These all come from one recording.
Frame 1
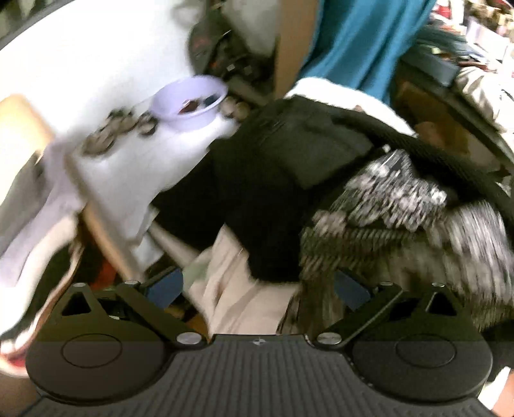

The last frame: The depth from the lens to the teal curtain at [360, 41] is 38.4cm.
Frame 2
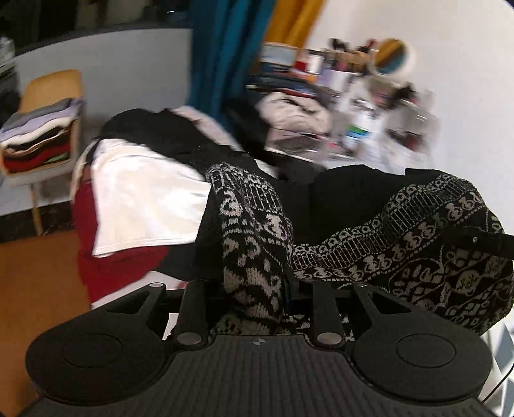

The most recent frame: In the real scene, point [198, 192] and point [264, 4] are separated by 76.1cm, point to point.
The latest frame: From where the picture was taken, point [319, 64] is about 92.2cm away.
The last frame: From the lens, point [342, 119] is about 85.3cm away.
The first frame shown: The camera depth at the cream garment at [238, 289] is 31.2cm.
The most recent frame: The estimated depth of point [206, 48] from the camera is 81.1cm.
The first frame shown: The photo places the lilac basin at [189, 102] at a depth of 140.4cm.
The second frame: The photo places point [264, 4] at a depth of 66.0cm.
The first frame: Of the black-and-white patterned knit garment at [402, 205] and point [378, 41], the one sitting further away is point [378, 41].
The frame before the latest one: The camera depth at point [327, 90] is 50.3cm.
